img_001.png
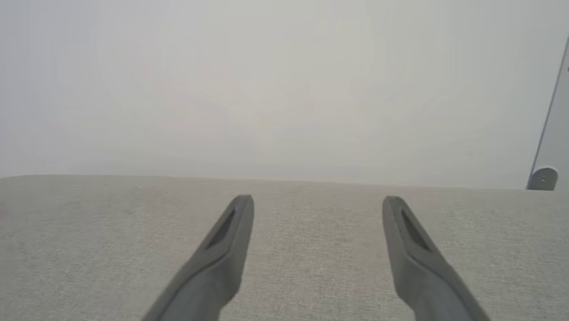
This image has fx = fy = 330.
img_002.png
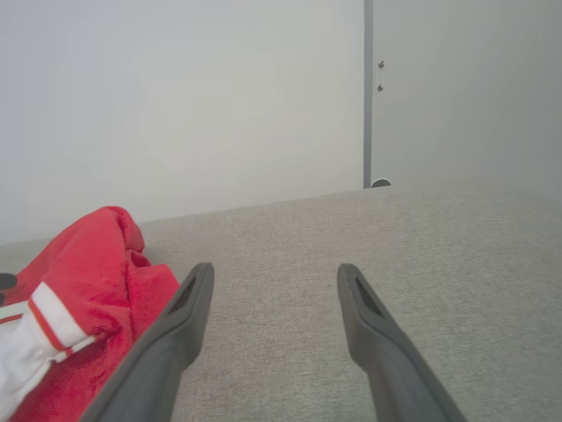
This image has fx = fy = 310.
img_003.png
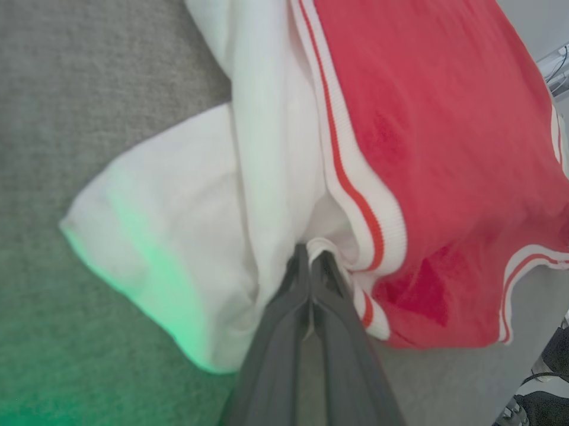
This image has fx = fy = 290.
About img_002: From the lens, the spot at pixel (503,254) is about 26.3 cm away.
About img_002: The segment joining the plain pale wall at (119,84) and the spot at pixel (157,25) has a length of 11.0 cm.
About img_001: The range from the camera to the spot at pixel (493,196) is 34.4 cm.
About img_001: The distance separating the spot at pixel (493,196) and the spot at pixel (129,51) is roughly 59.7 cm.
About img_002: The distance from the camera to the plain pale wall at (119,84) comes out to 49.7 cm.
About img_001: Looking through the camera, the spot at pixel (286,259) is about 29.3 cm away.
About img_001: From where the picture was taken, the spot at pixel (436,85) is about 47.9 cm away.
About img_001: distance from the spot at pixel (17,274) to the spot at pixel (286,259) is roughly 25.8 cm
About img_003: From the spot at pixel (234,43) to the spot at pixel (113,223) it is 6.0 cm.
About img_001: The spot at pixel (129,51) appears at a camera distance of 58.4 cm.
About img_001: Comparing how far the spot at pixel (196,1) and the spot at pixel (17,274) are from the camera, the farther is the spot at pixel (196,1).
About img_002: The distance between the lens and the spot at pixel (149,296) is 18.9 cm.
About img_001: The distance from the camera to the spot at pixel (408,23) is 45.0 cm.
